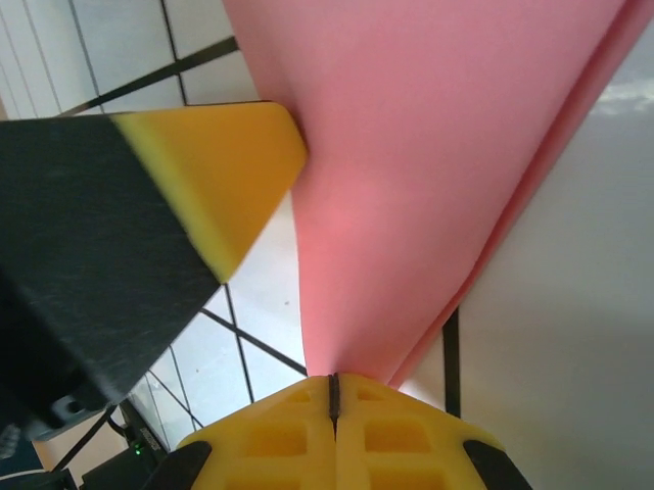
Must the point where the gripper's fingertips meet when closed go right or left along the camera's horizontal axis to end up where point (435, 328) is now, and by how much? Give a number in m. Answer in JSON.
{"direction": "right", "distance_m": 0.021}

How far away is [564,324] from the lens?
0.065 metres

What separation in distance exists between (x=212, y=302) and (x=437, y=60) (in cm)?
14.1

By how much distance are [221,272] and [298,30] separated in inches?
2.17

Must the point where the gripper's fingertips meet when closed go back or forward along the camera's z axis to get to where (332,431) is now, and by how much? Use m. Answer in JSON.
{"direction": "back", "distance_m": 0.027}

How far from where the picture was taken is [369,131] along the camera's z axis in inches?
3.23

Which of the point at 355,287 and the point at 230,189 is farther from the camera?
the point at 355,287

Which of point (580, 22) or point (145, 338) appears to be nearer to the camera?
point (580, 22)

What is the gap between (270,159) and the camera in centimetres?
8.7

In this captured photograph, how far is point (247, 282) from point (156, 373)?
213 mm

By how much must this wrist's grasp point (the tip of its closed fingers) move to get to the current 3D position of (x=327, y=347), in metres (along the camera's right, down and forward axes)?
(-0.002, -0.007, 0.020)

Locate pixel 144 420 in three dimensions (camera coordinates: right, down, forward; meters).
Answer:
(-0.198, 0.186, 0.436)

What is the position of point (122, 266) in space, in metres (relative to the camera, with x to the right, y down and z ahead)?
(-0.034, 0.003, 0.067)

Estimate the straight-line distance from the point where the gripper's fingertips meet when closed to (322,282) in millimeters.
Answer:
30

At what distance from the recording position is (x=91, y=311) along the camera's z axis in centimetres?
6.6

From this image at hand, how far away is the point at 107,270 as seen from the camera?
0.066 meters

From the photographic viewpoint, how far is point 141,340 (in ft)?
0.240

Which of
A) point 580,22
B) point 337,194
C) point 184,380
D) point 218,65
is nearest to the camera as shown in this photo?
point 580,22

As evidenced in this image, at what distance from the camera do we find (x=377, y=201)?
0.283 ft

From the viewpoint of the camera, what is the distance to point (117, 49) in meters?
0.167

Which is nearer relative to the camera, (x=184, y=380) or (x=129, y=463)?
(x=184, y=380)

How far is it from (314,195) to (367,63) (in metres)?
0.034

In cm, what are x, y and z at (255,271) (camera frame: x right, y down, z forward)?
(-2.4, 0.7, 13.7)

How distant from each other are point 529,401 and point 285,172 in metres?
0.067

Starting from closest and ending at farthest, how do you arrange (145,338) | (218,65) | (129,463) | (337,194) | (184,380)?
1. (145,338)
2. (337,194)
3. (218,65)
4. (184,380)
5. (129,463)

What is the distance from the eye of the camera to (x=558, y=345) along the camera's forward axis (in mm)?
67

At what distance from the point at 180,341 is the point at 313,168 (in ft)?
0.572
